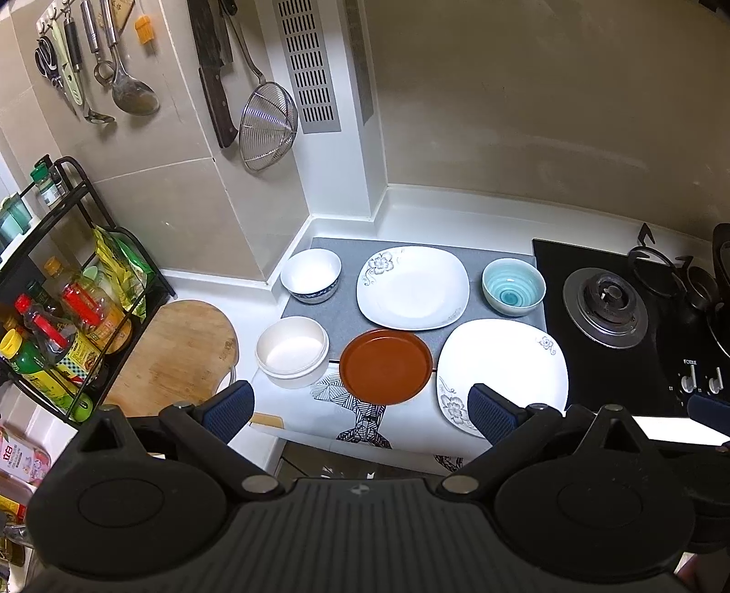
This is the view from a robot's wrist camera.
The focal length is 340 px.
Input: Point (70, 338) vs point (628, 184): is the first one nearer the camera? Answer in JSON.
Output: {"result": true}
Input: What's the camera depth reading for point (300, 313), in cm? Answer in JSON.
Output: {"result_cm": 63.8}
Input: Please determine whether point (423, 75) is closer to the camera than point (132, 166). Answer in JSON.
Output: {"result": false}
Input: checking depth order, point (80, 231) or point (588, 532) nearer the camera? Answer in JSON.
Output: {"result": "point (588, 532)"}
Input: What distance separates point (70, 338) from point (423, 75), in cm? Answer in JSON.
Output: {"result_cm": 86.8}
Input: How far is it from point (300, 313) over to point (132, 166), in cm? Answer in JSON.
Output: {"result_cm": 42.2}
